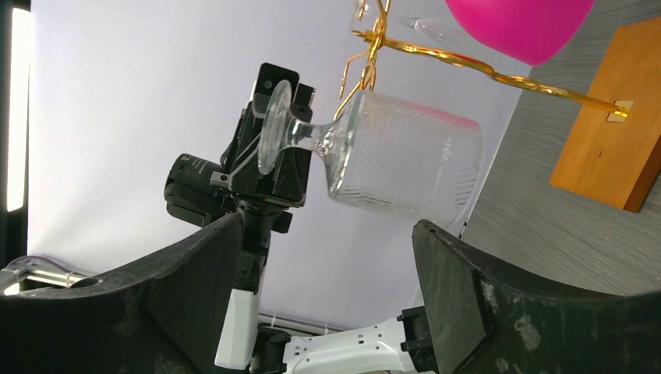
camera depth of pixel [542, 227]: 49 centimeters
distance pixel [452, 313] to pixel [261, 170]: 14 centimeters
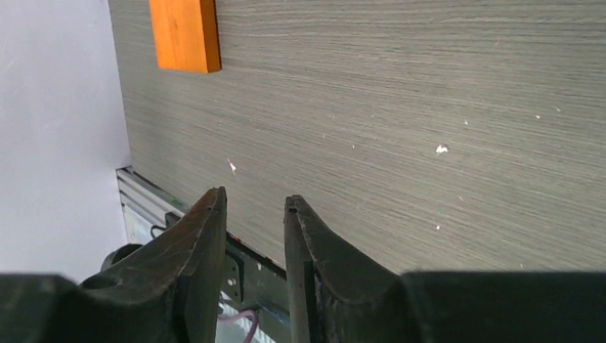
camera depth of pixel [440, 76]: 31 centimeters
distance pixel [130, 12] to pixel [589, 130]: 59 centimeters
